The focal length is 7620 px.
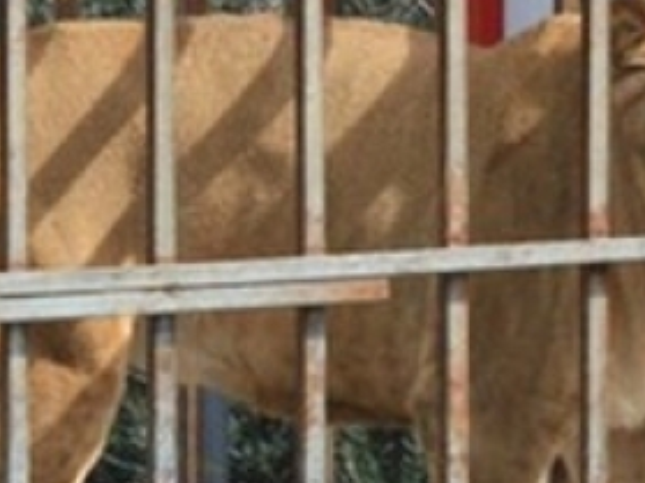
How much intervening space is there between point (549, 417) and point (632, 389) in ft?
0.51

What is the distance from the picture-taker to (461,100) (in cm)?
1117

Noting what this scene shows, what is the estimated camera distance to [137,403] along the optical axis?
22.1 metres

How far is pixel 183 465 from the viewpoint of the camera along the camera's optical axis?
13580mm

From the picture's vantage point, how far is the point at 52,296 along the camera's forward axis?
10754mm

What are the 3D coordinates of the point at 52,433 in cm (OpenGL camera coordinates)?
(-43, -31, -1226)

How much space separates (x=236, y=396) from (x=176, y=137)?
0.81 m

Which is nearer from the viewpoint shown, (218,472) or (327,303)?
(327,303)

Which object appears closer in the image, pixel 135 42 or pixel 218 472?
pixel 135 42

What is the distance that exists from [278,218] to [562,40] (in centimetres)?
58

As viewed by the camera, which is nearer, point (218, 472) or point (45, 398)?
point (45, 398)

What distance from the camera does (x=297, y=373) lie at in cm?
1173

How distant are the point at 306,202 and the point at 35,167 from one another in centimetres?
144

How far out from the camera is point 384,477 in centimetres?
2275

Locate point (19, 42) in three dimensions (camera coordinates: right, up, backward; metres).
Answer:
(-0.42, 0.28, -10.58)

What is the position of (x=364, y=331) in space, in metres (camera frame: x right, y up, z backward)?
(0.07, -0.15, -12.68)

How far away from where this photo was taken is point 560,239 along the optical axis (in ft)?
40.8

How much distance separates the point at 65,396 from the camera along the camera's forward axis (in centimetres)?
1229

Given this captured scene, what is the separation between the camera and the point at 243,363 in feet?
41.7

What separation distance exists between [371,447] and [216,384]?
995 centimetres

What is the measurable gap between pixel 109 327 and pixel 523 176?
0.78 meters
